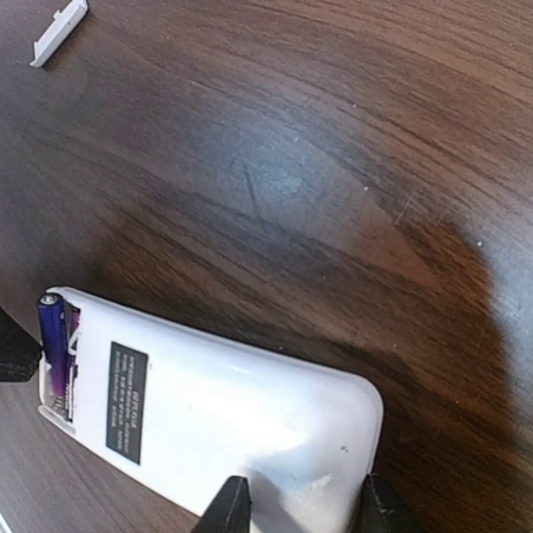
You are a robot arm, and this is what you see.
Is the dark label at 126,388 lost if only the right half of the frame is kept?
yes
Of the right or left border of the picture, which does the battery at 51,307 sit nearer to?
left
